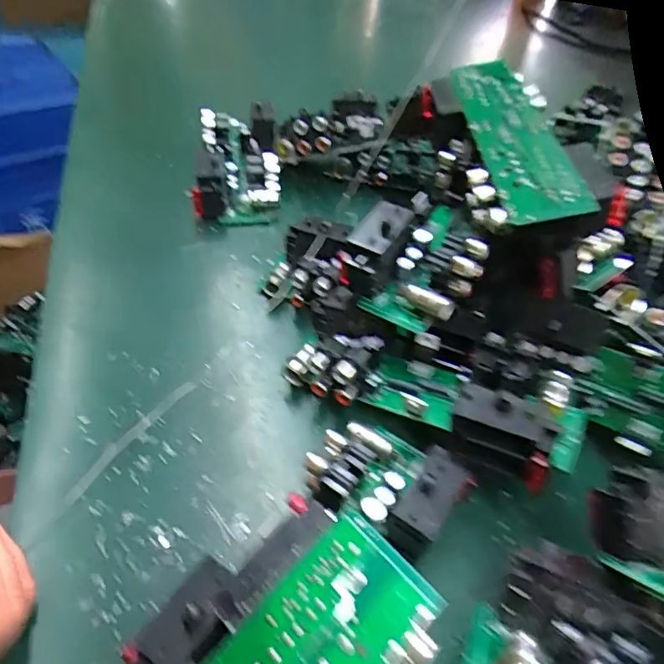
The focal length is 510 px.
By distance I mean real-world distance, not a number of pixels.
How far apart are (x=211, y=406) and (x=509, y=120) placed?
8.40 inches

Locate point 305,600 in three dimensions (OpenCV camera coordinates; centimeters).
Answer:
(-0.8, 7.7, 14.6)

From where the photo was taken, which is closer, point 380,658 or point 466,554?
point 380,658

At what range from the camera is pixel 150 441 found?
24.2cm

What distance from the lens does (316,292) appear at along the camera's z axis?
0.946 ft

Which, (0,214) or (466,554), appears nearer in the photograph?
(466,554)

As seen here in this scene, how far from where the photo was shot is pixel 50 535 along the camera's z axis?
211 millimetres

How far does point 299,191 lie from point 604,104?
0.32 meters

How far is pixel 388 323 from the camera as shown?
259mm

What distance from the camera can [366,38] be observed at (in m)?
1.09

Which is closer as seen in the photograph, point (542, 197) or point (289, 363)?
point (542, 197)

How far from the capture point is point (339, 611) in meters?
0.14

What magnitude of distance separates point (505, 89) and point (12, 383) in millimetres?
952

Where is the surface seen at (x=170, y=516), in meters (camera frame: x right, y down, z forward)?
(-0.069, 0.079, 0.219)

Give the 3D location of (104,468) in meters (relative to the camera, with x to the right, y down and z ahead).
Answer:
(-0.102, 0.061, 0.230)

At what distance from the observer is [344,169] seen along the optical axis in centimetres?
39.9

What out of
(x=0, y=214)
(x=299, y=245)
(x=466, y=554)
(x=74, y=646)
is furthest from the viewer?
(x=0, y=214)

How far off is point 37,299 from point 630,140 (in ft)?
3.39

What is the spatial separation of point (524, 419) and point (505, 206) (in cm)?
9.7

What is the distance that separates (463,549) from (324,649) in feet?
0.32

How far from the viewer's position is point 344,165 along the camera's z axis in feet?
1.30

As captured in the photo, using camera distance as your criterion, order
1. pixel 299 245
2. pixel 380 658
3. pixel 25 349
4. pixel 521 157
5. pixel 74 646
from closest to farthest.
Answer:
pixel 380 658, pixel 74 646, pixel 521 157, pixel 299 245, pixel 25 349

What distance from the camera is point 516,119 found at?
269 millimetres
